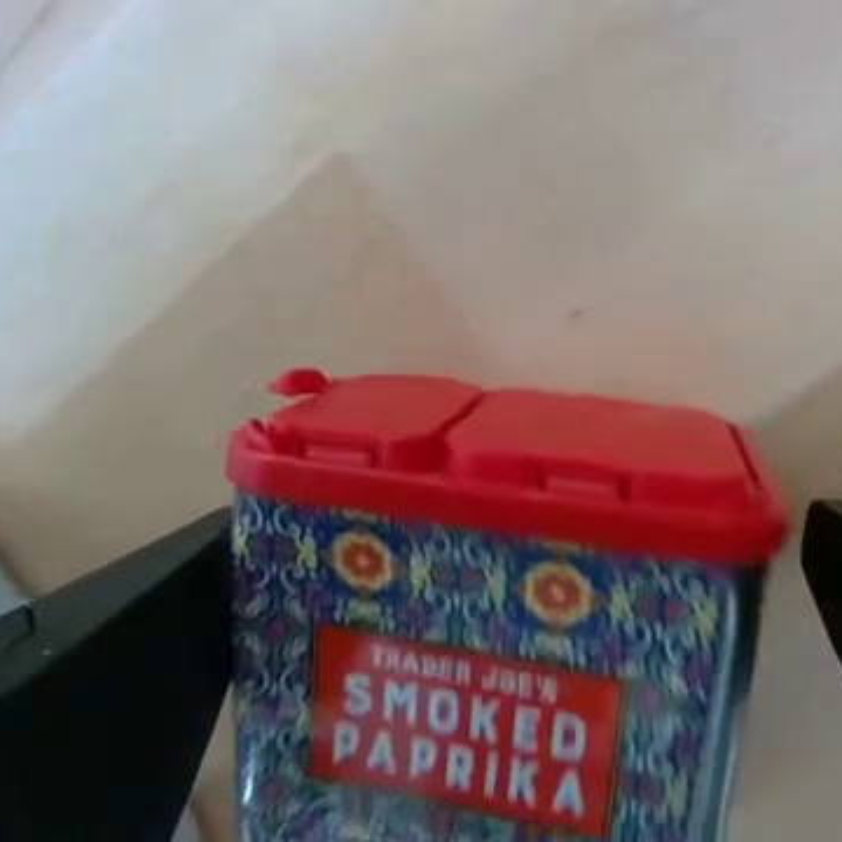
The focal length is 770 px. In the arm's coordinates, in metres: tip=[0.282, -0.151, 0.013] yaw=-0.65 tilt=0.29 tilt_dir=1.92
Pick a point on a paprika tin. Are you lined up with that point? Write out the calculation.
Paprika tin: at (506, 611)
Going straight down, the gripper lands at: (551, 546)
Offset right in the image: about -0.001 m
Offset up in the image: about 0.002 m
Image right, in the arm's axes = (cos(yaw), sin(yaw)) = (cos(-0.65), sin(-0.65)) = (0.796, -0.605)
Image up, in the arm's axes = (-sin(yaw), cos(yaw)) = (0.605, 0.796)
Move = offset right * image right + offset up * image up = -0.001 * (0.796, -0.605) + 0.002 * (0.605, 0.796) = (0.000, 0.002) m
Target = tip + move = (0.282, -0.151) + (0.000, 0.002) = (0.282, -0.149) m
Length of the move = sqrt(0.000^2 + 0.002^2) = 0.002 m
Lined up (within 0.02 m)? 0.002 < 0.02, so yes
